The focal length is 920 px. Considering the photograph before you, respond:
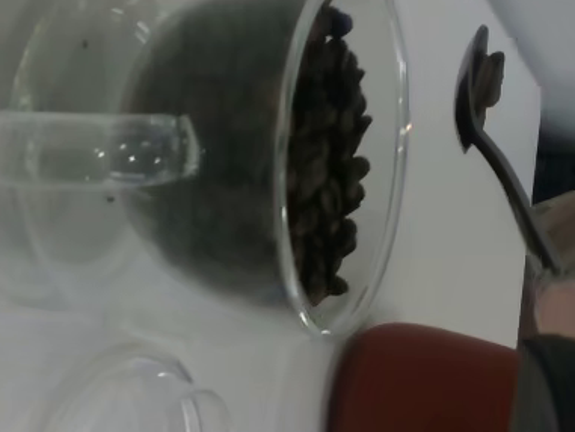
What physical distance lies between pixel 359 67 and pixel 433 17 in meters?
0.35

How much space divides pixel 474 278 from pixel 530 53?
23.0cm

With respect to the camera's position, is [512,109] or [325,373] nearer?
[325,373]

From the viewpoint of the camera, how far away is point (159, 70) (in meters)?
0.20

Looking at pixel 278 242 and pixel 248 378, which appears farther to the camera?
pixel 248 378

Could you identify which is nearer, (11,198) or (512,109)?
(11,198)

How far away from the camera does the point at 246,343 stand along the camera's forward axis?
36.6cm

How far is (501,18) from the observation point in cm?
75.6

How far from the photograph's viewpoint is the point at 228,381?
0.35m

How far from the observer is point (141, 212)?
204 mm

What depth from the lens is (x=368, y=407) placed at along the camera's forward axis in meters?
0.43

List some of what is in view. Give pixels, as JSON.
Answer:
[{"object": "glass coffee cup", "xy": [222, 121]}, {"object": "pink spoon", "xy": [501, 160]}]

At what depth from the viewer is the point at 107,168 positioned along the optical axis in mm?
173

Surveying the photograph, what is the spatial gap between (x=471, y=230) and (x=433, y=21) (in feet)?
0.66

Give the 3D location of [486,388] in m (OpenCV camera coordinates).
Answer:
(0.089, 0.078, 0.421)

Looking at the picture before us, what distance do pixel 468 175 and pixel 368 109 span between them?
46.1 centimetres

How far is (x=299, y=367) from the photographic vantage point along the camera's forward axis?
41.7cm

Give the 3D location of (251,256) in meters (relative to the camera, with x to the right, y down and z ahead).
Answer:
(-0.007, 0.008, 0.187)
